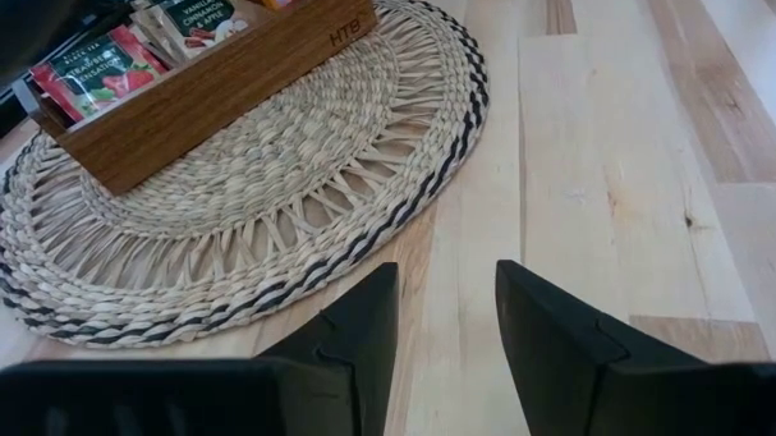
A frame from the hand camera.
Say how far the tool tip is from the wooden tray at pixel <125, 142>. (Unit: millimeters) 254
